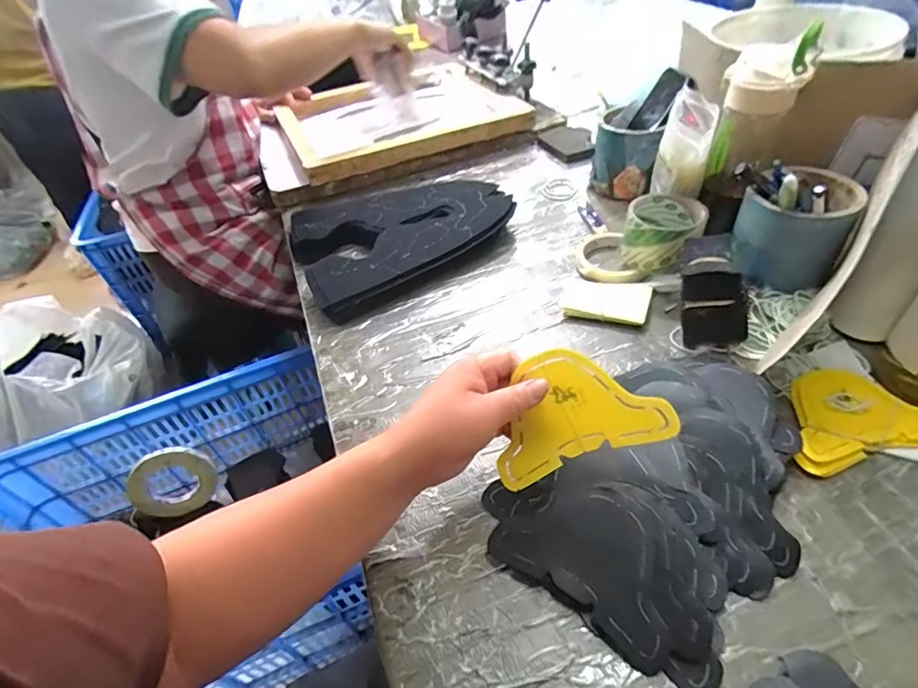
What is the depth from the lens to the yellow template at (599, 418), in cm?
36.2
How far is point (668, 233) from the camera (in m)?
0.558
